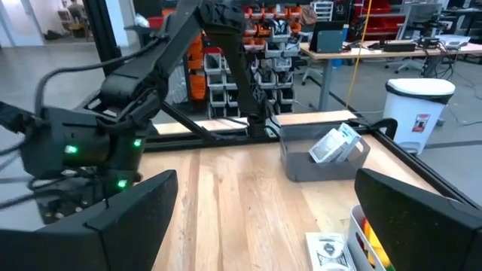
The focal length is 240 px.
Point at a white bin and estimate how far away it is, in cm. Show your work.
Pixel: (419, 96)
Edges: (387, 94), (436, 120)
Apparent size = √((436 − 387)² + (120 − 94)²) = 55 px
Real size ≈ 43.3 cm
Distance = focal length × real size / apparent size = 240 × 43.3 / 55 = 188.9 cm
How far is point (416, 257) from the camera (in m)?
0.074
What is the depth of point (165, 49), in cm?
35.2
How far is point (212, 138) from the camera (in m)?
0.717
